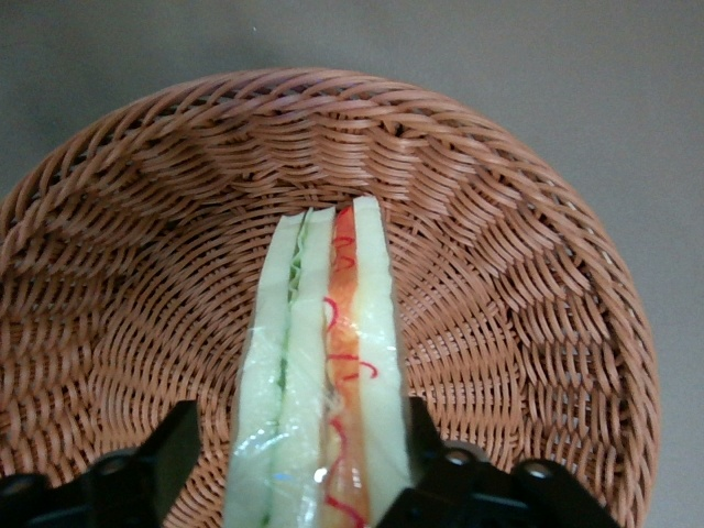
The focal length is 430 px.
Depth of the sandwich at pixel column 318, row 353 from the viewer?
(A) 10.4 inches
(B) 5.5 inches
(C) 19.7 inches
B
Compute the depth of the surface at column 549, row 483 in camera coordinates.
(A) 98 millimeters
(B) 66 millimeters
A
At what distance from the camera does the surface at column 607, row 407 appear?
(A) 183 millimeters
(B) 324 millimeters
A
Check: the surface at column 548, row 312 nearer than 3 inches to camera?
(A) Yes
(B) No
B
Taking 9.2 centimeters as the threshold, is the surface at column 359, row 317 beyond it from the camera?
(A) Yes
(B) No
A
